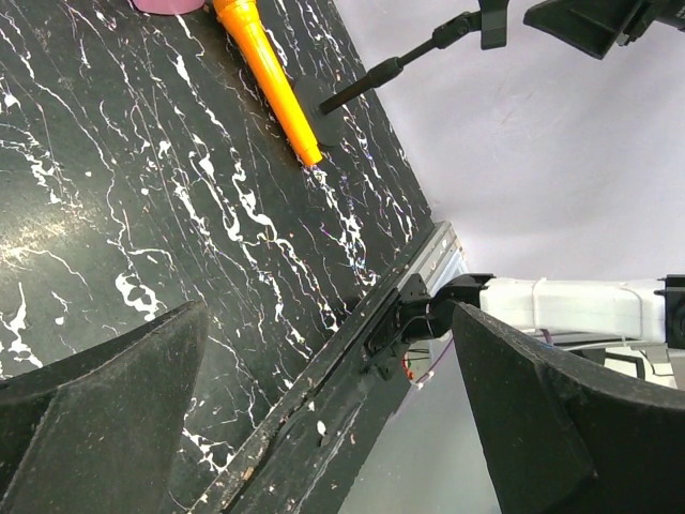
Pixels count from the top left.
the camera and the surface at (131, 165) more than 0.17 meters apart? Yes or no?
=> yes
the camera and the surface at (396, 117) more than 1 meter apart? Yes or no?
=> no
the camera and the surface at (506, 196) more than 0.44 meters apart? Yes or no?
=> yes
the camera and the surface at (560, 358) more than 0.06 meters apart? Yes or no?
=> yes
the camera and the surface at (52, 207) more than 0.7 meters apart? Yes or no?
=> no
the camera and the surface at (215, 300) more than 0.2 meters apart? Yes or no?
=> yes
